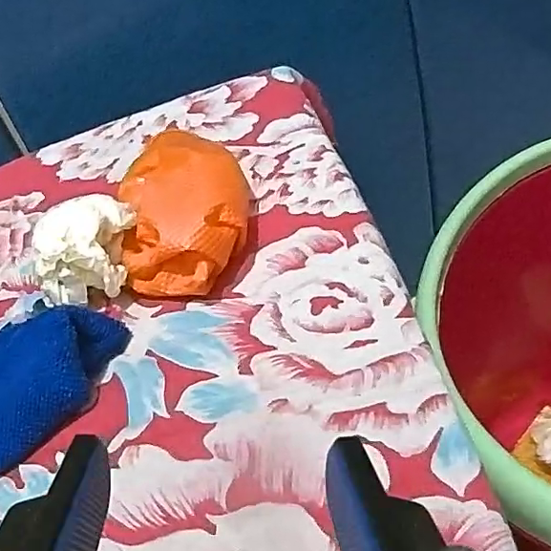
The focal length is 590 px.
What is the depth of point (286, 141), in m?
0.352
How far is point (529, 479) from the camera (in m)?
0.182
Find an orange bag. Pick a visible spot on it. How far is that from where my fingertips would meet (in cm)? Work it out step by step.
Where the fingertips would meet: pixel (225, 462), depth ≈ 12.9 cm
Orange bag: pixel (185, 186), depth ≈ 28.6 cm
Ahead = object depth − fingertip depth = 28.6 − 12.9 = 15.7 cm
Right of the fingertips ≈ -1.9 cm
Down from the fingertips ≈ -9.3 cm
Distance = √(ahead² + right² + down²) = √(15.7² + (-1.9)² + (-9.3)²) = 18.3 cm
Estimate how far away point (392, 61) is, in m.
0.637
